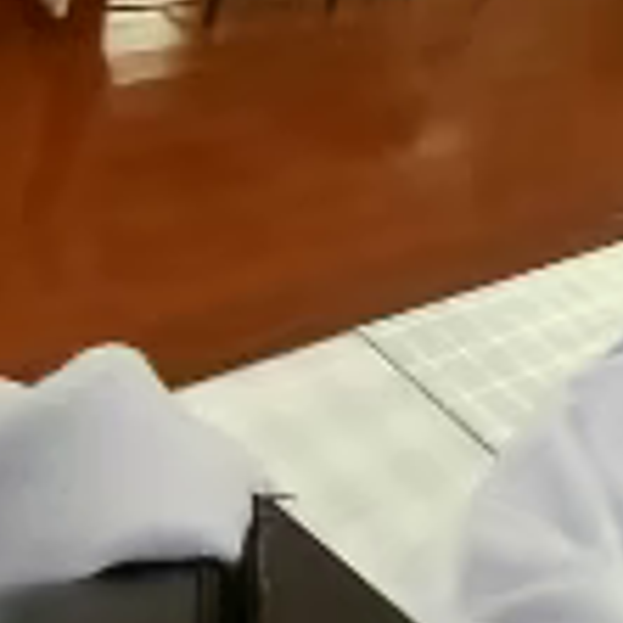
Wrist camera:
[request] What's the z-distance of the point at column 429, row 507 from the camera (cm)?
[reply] 104.9
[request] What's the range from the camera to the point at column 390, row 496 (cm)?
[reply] 104.5
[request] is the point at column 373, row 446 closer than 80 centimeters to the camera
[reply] No
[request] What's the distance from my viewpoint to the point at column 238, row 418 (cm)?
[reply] 106.3
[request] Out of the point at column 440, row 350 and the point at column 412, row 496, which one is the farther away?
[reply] point at column 440, row 350
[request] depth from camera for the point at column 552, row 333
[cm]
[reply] 131.4
